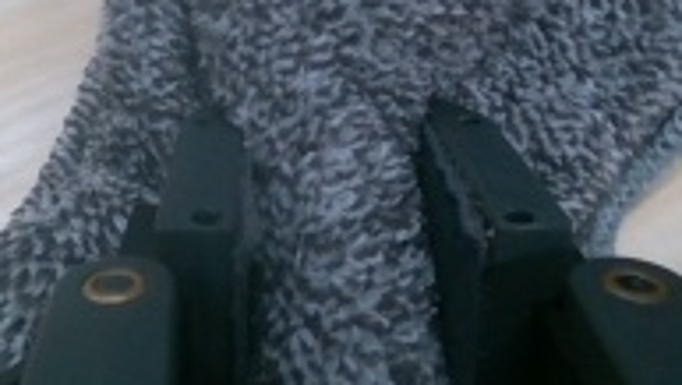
dist the spot at pixel (298,5) to the spot at pixel (157,298) (cm): 4
dist the spot at pixel (171,287) to the spot at pixel (553,347) (cm): 3
dist the spot at pixel (107,340) to the spot at pixel (514,174) (cm): 4
